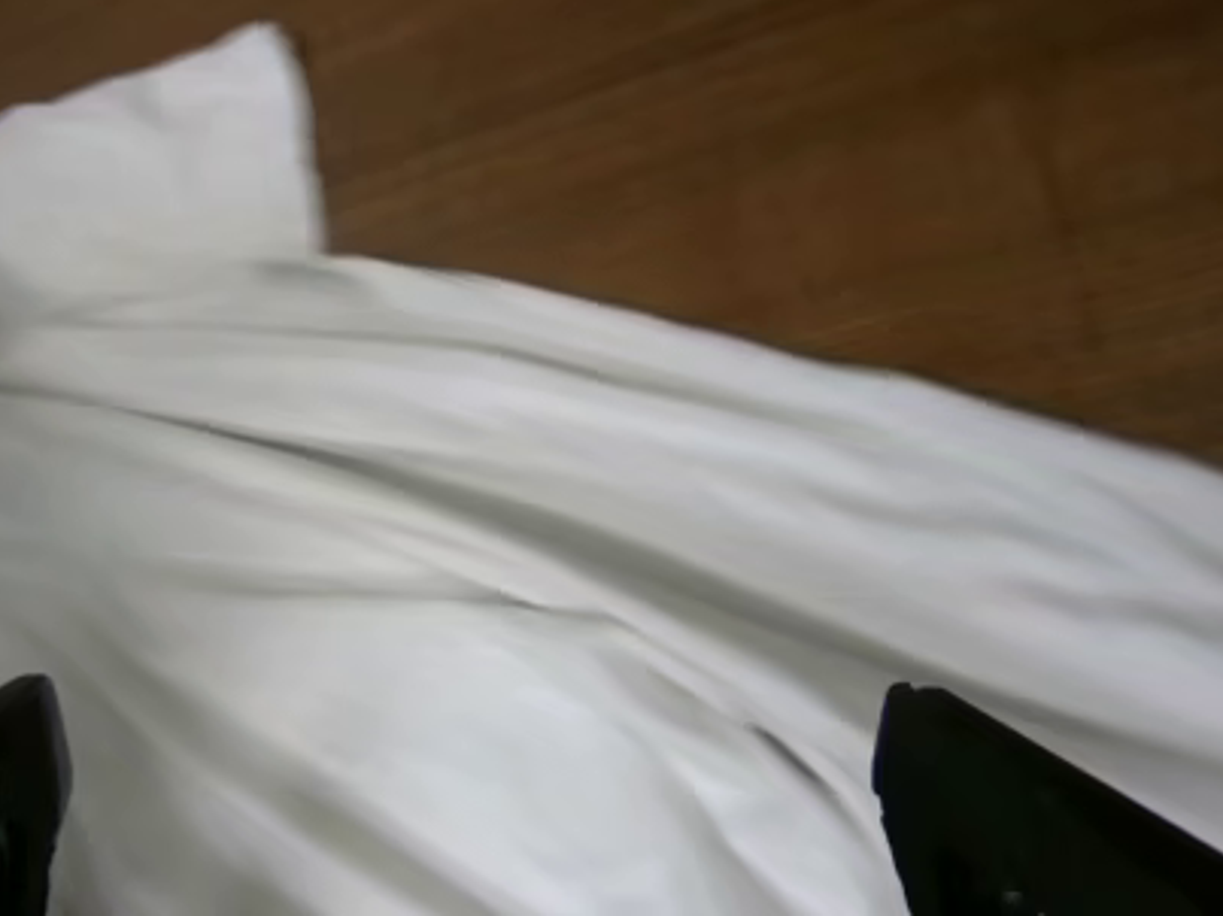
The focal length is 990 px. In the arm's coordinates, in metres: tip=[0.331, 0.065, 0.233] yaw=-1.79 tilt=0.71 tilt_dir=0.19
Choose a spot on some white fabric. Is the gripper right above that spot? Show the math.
White fabric: at (471, 565)
Going straight down, the gripper lands at: (738, 625)
Offset right in the picture ≈ -0.093 m
Offset up in the picture ≈ 0.019 m
Picture right, in the arm's axes = (cos(yaw), sin(yaw)) = (cos(-1.79), sin(-1.79)) = (-0.217, -0.976)
Picture up, in the arm's axes = (-sin(yaw), cos(yaw)) = (0.976, -0.217)
Move = offset right × picture right + offset up × picture up = -0.093 × (-0.217, -0.976) + 0.019 × (0.976, -0.217) = (0.039, 0.087) m
Target = tip + move = (0.331, 0.065) + (0.039, 0.087) = (0.370, 0.152) m
Length of the move = √(0.039² + 0.087²) = 0.095 m
Lined up (within 0.02 m)? 0.095 ≥ 0.02, so no
